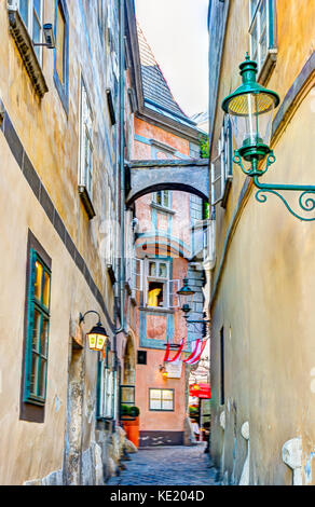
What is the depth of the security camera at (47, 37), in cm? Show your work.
Edges: (47, 22), (47, 48)
Physical size ≈ 22.4 cm
Apparent size = 48 - 22 = 26 px
Focal length ≈ 700 px
Depth = focal length * physical size / apparent size = 700 * 22.4 / 26 = 603.1 cm
